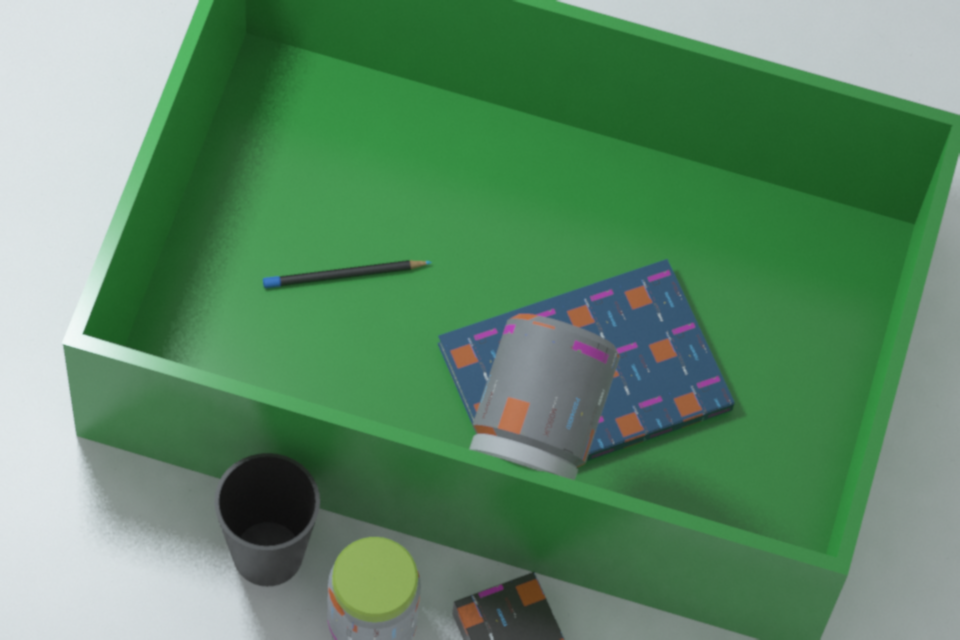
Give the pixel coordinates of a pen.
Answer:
(342, 273)

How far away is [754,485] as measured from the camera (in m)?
2.533

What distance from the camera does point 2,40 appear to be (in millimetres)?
2675

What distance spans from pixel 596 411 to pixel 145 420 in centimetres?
35.1

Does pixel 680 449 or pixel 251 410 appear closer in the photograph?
pixel 251 410

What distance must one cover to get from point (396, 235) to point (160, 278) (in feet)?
0.638

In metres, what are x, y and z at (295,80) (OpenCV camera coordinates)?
(-0.153, -0.199, 2.670)

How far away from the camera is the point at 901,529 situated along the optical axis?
2.526m

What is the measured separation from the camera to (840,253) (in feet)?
8.619

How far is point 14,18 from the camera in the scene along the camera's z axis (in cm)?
268.5

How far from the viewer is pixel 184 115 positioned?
8.283ft

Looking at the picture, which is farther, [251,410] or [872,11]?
[872,11]

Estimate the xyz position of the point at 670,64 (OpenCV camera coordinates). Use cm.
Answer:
(15.0, -20.2, 253.5)

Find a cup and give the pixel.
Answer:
(267, 516)

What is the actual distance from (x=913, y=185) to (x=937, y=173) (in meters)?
0.082

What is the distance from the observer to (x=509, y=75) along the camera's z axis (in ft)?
8.605

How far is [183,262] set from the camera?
8.502 ft

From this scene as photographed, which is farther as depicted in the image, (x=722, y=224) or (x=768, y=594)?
(x=722, y=224)

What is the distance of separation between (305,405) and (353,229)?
28.9 cm
